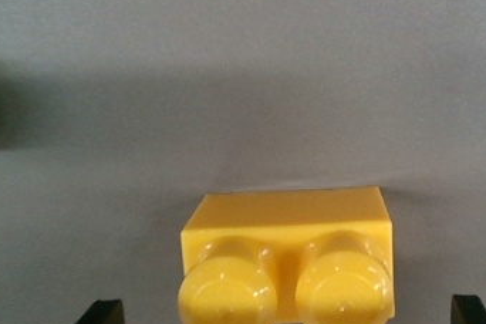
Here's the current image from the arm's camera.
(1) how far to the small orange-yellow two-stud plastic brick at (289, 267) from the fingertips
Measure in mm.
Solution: Approximately 13 mm.
